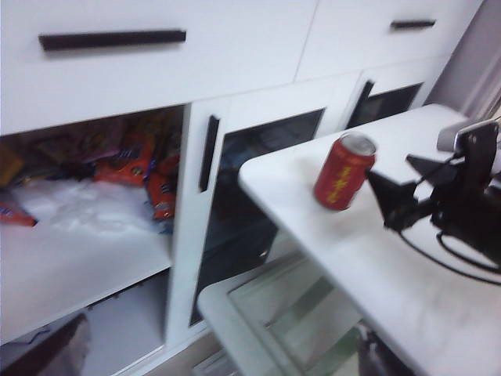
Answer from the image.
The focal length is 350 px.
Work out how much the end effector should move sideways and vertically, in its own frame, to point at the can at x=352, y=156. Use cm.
13.6 cm right and 11.7 cm down

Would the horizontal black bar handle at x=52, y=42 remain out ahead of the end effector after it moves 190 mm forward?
yes

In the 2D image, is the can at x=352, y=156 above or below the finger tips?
above

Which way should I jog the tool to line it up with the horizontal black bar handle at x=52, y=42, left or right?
left

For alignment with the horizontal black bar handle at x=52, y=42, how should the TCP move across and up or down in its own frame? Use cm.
18.2 cm left and 3.8 cm up

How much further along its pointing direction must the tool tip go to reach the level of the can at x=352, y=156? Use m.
0.383 m

